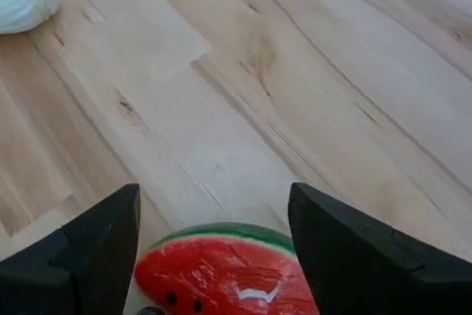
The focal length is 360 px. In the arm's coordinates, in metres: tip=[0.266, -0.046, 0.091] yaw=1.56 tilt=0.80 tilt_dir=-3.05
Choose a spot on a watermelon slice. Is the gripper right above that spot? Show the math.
Watermelon slice: pixel (234, 280)
Going straight down, the gripper lands at: (222, 235)
Error right in the picture ≈ 0.004 m
Error up in the picture ≈ -0.019 m
Picture right, in the arm's axes = (cos(yaw), sin(yaw)) = (cos(1.56), sin(1.56)) = (0.011, 1.000)
Picture up, in the arm's axes = (-sin(yaw), cos(yaw)) = (-1.000, 0.011)
Move = error right × picture right + error up × picture up = 0.004 × (0.011, 1.000) + (-0.019) × (-1.000, 0.011) = (0.019, 0.004) m
Target = tip + move = (0.266, -0.046) + (0.019, 0.004) = (0.285, -0.042) m
Distance to move = √(0.019² + 0.004²) = 0.019 m
Lined up (within 0.02 m)? 0.019 < 0.02, so yes
